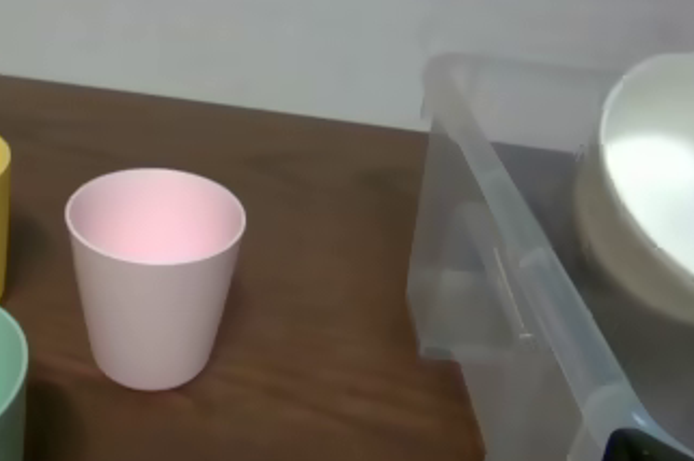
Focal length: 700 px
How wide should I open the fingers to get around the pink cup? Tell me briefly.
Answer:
Just about 6.7 cm.
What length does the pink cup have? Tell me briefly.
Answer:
That's around 10.1 cm.
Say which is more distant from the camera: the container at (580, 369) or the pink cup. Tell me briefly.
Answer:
Probably the pink cup.
